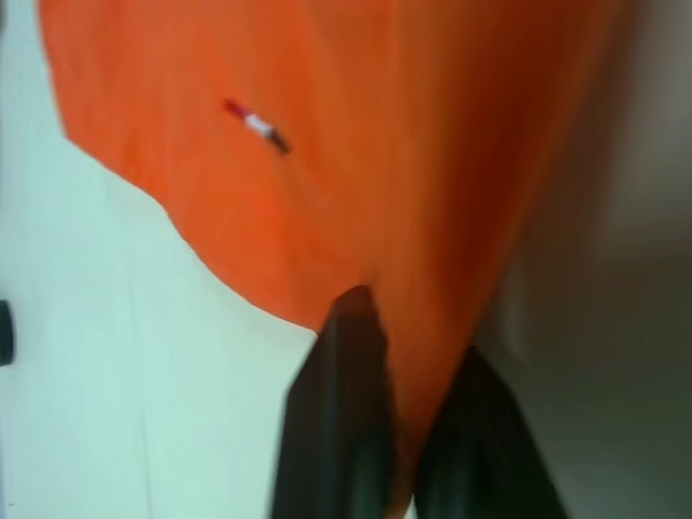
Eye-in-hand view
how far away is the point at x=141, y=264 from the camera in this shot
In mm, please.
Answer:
190 mm.
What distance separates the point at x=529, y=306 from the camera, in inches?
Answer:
3 in.
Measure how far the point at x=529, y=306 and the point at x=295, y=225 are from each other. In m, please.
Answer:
0.06 m.
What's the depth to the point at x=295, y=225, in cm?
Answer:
12 cm.
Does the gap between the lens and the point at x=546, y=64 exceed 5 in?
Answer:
No.
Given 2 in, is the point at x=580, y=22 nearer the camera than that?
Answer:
No.
